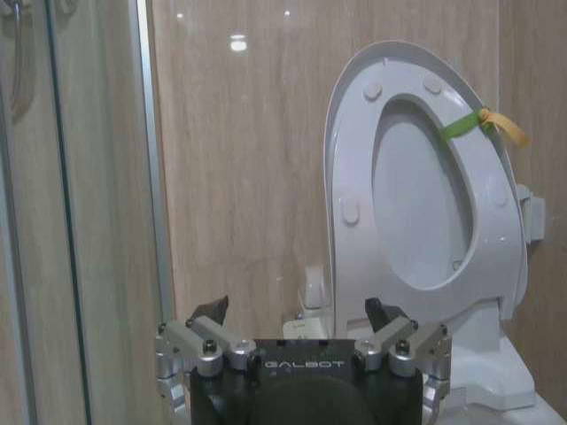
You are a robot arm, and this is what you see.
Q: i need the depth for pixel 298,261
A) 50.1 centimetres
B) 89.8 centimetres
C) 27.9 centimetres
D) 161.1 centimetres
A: B
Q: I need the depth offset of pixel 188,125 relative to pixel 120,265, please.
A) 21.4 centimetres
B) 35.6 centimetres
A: A
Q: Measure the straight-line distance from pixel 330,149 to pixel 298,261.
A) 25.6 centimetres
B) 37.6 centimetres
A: B
